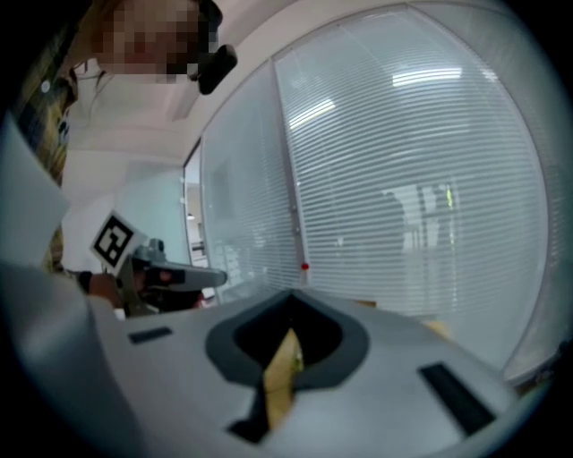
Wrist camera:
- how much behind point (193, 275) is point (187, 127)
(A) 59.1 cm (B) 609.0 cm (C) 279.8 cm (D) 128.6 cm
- (D) 128.6 cm
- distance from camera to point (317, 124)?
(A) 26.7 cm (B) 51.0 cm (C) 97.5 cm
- (B) 51.0 cm
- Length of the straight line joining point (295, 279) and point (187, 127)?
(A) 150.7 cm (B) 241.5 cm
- (B) 241.5 cm
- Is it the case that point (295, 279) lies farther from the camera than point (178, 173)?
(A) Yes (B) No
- (B) No
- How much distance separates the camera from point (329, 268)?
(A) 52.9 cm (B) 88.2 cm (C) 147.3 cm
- (A) 52.9 cm
